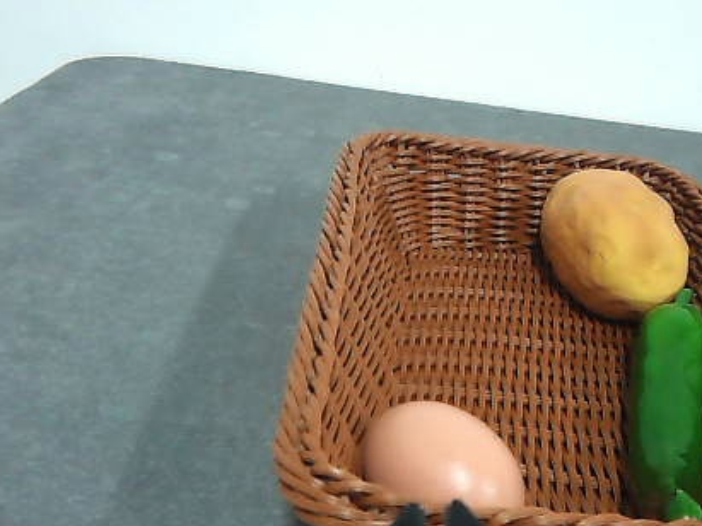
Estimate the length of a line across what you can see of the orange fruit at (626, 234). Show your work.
True span ~ 6.4 cm
Edge pixels: (552, 272), (673, 212)
Span in pixels = sqrt((673 - 552)**2 + (272 - 212)**2) = 135 px
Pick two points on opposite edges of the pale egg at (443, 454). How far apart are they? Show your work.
True span ~ 4.8 cm
Edge pixels: (364, 452), (514, 457)
Span in pixels = sqrt((514 - 364)**2 + (457 - 452)**2) = 150 px
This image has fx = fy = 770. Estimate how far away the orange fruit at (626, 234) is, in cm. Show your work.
Depth = focal length * true span / span in pixels = 770 * 6.4 / 135 = 36.5 cm
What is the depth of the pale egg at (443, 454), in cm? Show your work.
Depth = focal length * true span / span in pixels = 770 * 4.8 / 150 = 24.6 cm
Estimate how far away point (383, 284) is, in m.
0.359
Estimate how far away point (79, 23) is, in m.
0.654
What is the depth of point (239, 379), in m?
0.329
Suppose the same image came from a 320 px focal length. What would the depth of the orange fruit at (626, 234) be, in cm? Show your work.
Depth = focal length * true span / span in pixels = 320 * 6.4 / 135 = 15.2 cm
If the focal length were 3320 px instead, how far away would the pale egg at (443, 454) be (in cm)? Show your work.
Depth = focal length * true span / span in pixels = 3320 * 4.8 / 150 = 106.2 cm
